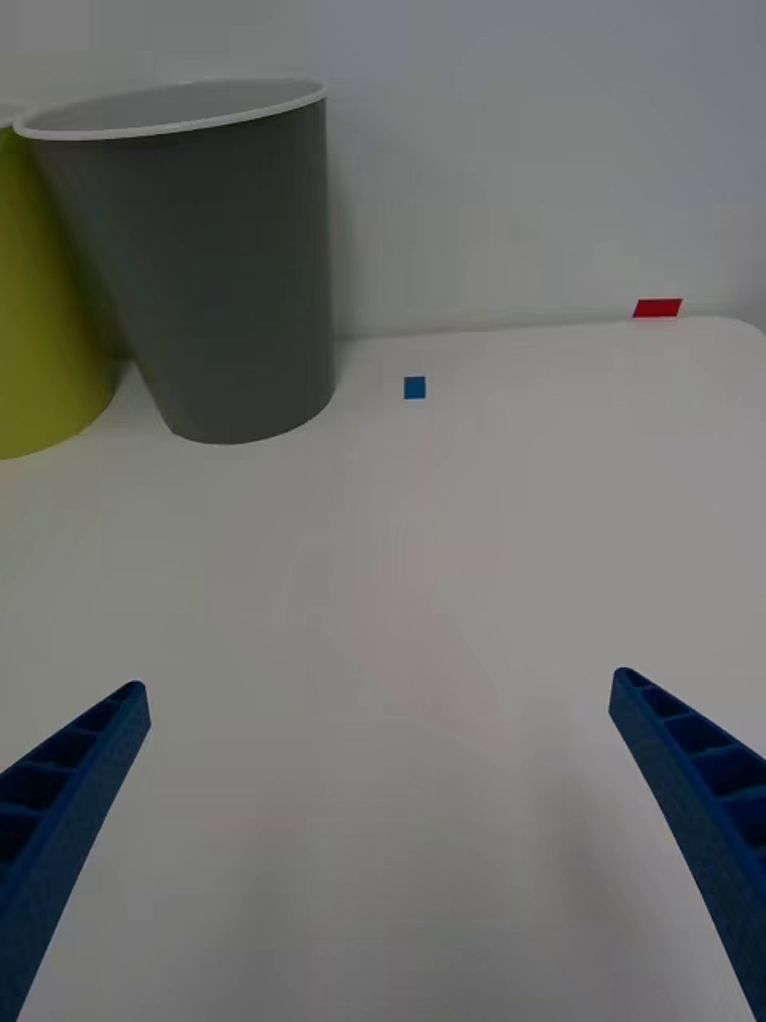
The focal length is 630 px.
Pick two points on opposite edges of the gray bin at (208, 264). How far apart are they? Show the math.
Physical span ~ 27.6 cm
Opposite edges: (169, 85), (181, 436)
Span in the image = sqrt((181 - 169)**2 + (436 - 85)**2) = 351 px
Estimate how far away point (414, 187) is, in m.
0.542
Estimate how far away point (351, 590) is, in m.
0.379
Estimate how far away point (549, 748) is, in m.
0.293
